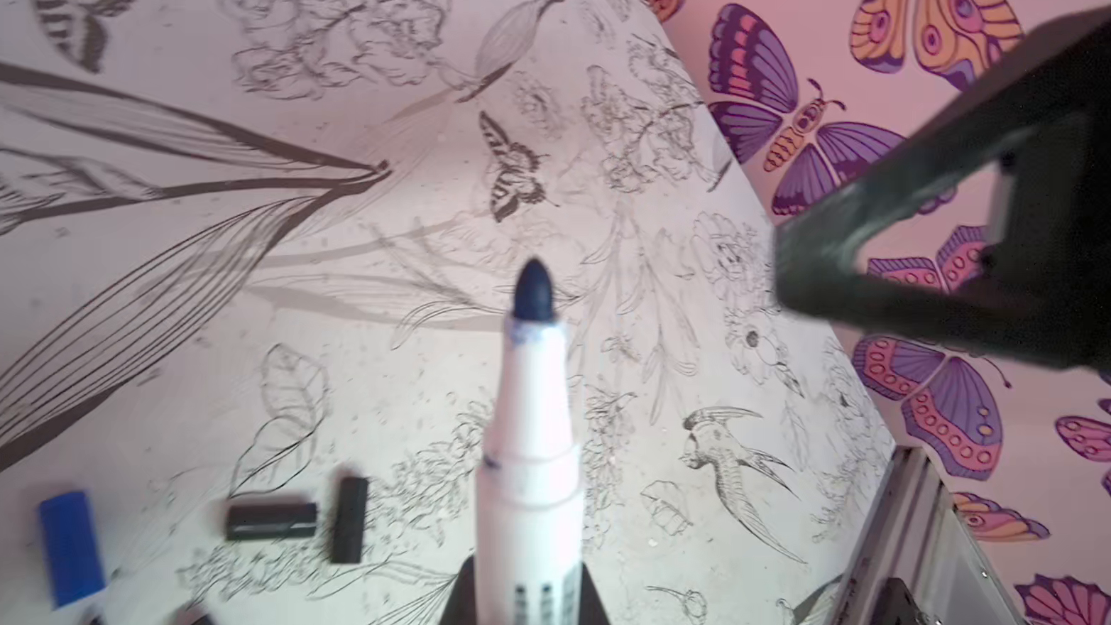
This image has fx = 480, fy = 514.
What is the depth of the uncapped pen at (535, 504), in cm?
5.8
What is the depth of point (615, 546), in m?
0.30
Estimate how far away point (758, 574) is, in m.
0.36
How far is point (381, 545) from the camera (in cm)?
22.8
